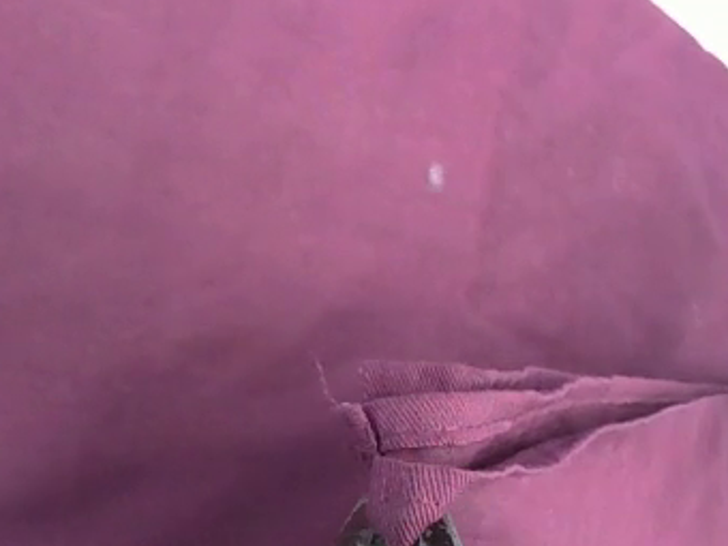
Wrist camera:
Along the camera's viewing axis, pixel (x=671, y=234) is 39 cm out.
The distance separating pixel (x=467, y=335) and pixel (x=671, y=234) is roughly 15 cm.
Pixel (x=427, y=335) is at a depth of 29 cm.
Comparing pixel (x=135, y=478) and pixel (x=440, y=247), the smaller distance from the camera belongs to pixel (x=135, y=478).
